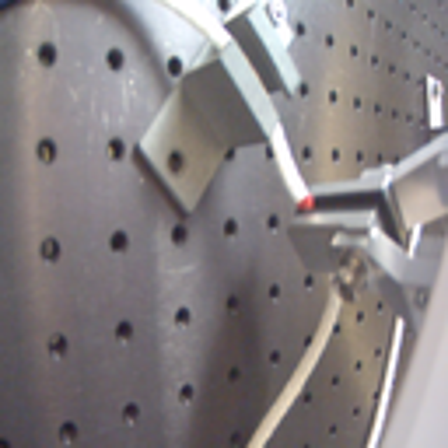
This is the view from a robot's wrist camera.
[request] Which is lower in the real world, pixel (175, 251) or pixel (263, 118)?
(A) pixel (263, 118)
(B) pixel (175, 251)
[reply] B
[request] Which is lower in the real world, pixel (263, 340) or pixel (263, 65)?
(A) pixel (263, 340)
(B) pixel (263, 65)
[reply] A
